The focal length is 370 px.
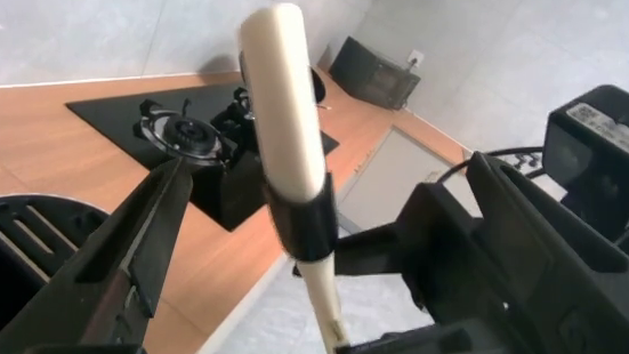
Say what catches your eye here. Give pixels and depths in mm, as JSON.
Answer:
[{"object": "hob", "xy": [186, 134], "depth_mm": 691}]

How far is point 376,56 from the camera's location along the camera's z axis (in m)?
1.517

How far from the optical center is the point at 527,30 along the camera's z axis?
1575 mm

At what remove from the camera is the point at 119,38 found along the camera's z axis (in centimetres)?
69.4

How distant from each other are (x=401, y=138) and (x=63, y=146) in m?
1.316

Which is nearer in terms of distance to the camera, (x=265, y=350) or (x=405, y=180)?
(x=265, y=350)

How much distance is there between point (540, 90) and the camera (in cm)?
163.7

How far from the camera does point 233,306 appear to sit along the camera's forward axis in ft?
1.652

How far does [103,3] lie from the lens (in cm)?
62.4

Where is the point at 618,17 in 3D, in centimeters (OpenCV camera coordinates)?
(118.1, -61.9, 147.8)

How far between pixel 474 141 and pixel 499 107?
7.22 inches

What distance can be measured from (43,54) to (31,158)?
0.206 meters

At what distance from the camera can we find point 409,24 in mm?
1697

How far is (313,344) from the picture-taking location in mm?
1475

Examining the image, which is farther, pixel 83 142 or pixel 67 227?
pixel 83 142

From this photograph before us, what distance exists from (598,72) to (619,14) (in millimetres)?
218

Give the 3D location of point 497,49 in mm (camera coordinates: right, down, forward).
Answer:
(788, -550, 1632)

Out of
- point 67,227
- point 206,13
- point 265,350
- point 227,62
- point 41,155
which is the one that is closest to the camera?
point 67,227
